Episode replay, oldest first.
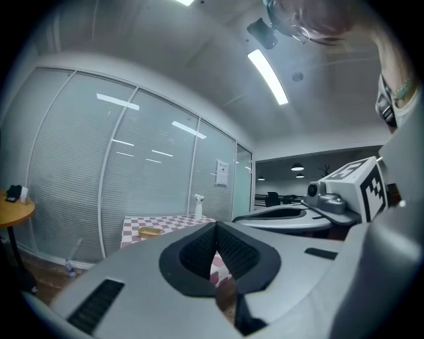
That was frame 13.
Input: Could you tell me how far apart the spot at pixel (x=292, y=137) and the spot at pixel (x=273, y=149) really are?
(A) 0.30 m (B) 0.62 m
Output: (B)
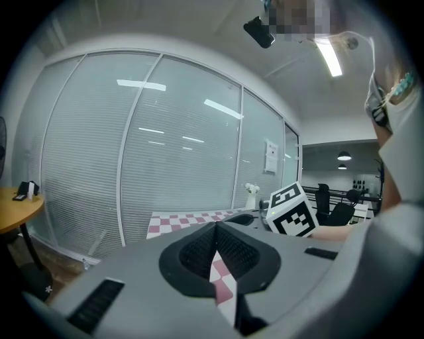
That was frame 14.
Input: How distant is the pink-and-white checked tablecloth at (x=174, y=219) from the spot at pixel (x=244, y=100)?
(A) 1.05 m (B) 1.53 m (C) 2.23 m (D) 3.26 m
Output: (B)
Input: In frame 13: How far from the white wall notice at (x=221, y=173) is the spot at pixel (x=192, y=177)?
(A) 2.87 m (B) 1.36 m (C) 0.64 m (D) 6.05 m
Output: (C)
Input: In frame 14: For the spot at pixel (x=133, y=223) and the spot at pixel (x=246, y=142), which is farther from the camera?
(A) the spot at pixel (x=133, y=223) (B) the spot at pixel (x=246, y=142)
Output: (B)
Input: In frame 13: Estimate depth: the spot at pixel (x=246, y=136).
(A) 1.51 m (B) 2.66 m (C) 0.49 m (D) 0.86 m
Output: (B)
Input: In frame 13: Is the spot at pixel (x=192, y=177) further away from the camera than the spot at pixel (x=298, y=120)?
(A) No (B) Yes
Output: (A)
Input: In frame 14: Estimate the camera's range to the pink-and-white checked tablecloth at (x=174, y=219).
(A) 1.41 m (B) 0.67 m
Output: (B)
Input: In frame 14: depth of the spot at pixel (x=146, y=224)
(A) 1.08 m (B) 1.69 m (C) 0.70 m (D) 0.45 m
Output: (C)
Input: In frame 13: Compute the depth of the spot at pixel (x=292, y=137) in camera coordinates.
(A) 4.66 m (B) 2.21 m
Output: (B)
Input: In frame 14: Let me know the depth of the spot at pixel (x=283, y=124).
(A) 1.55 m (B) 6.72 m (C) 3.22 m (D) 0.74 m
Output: (A)
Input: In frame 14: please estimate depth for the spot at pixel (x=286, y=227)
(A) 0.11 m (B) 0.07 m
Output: (A)
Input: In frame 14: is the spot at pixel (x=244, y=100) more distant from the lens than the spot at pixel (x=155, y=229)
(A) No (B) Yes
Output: (B)
